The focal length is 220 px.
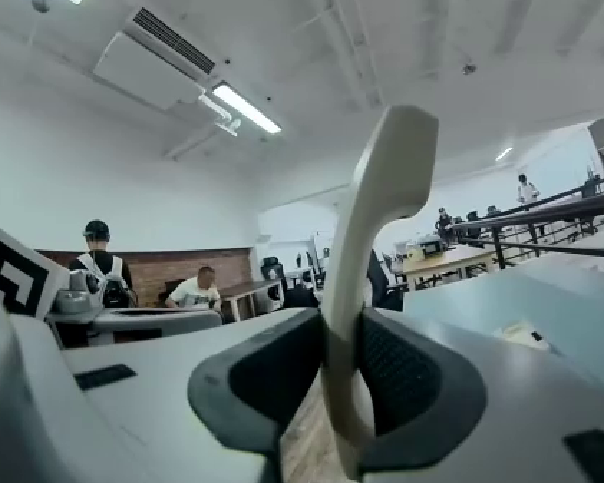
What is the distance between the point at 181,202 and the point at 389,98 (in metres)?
4.043

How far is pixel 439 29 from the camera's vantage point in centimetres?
169.4

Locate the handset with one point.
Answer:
[380, 182]

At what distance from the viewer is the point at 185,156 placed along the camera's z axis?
3.403 metres

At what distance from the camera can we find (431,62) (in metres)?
2.319

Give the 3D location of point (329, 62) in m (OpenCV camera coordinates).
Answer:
(0.279, -2.435, 2.320)

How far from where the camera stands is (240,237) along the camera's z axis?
4.225 metres

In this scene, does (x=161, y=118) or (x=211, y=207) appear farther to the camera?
(x=211, y=207)

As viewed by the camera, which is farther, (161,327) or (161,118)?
(161,118)

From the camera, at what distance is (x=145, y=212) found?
109.49 inches

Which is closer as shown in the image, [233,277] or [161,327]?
[161,327]

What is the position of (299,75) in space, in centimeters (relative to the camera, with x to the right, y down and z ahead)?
(-13.2, -232.0, 251.7)

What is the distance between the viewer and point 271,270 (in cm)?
431.6

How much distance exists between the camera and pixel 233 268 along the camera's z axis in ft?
13.130

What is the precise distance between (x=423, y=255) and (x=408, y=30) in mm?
3002

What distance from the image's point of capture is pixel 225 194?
4081 mm

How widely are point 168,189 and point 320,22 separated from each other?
312.7 cm

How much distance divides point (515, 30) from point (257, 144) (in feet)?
16.885
